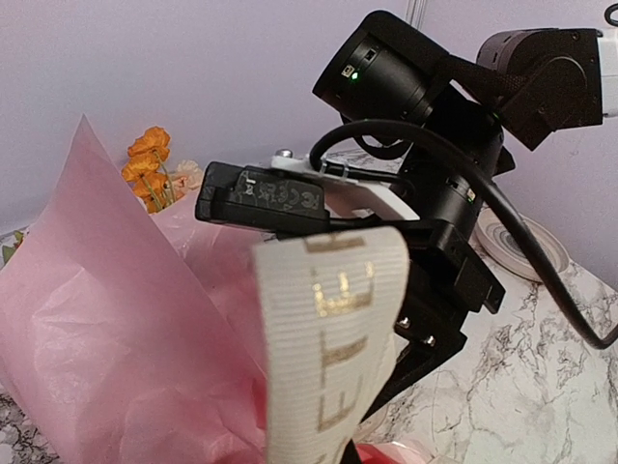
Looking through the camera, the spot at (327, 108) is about 662 millimetres away.
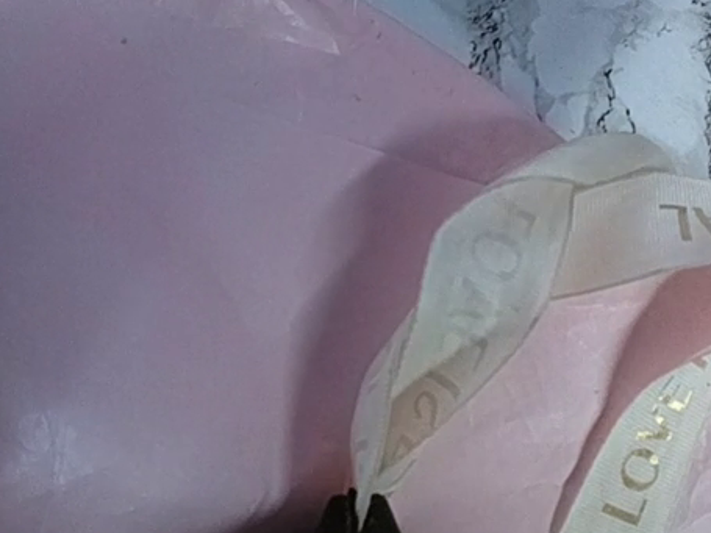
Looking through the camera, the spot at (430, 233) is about 115 millimetres away.
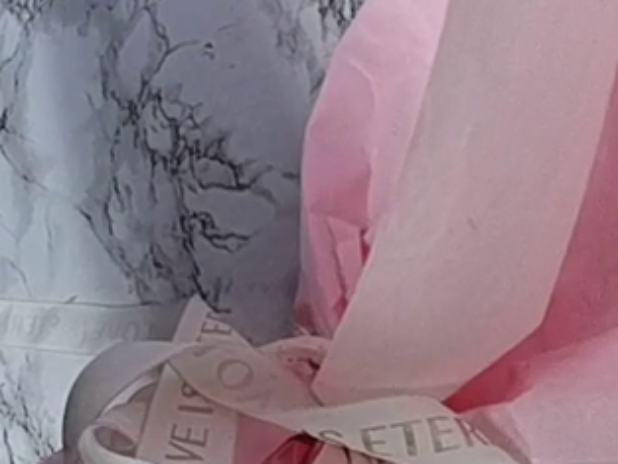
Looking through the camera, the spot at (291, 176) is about 290 millimetres away.
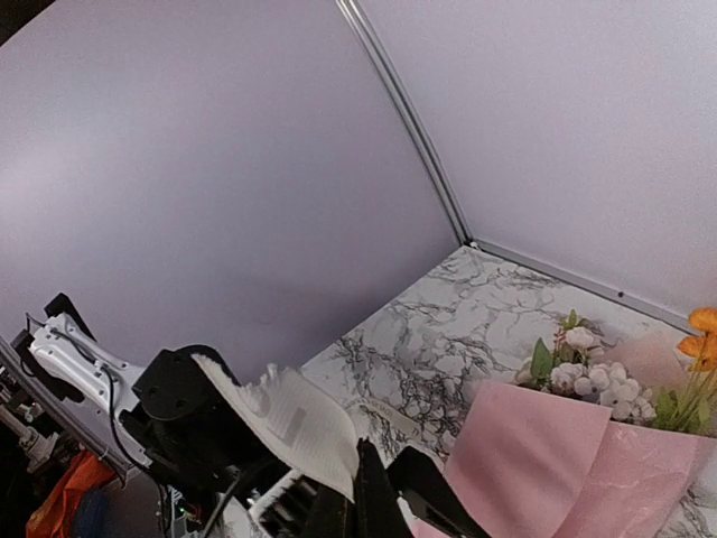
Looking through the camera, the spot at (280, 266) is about 792 millimetres away.
